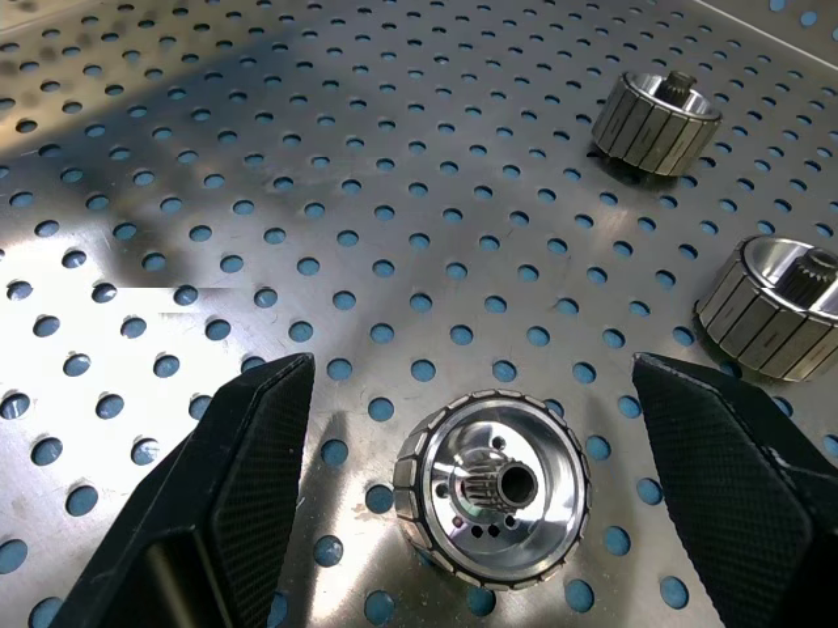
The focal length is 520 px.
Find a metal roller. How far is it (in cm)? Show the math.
Location: (656, 124)
Edge pixels: (609, 95), (705, 143)
Size in pixels = sqrt((705 - 609)**2 + (143 - 95)**2) = 107 px
Real size ~ 3.5 cm
Depth = focal length * real size / size in pixels = 520 * 3.5 / 107 = 17.0 cm
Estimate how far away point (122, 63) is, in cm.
18.6
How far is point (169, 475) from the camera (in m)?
0.065
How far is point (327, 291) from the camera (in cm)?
14.1
